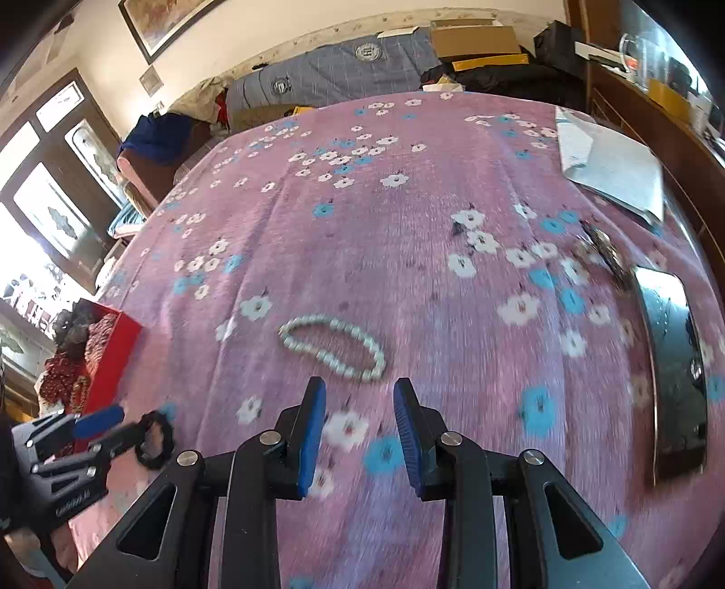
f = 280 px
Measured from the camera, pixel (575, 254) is 6.2 in away.
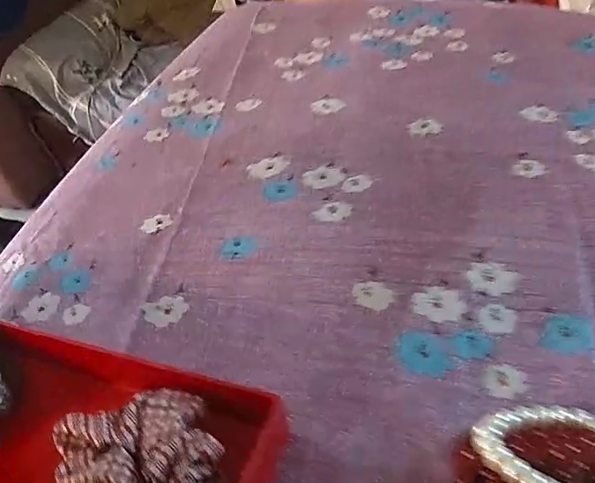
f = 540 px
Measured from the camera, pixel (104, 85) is 55.6 in away.
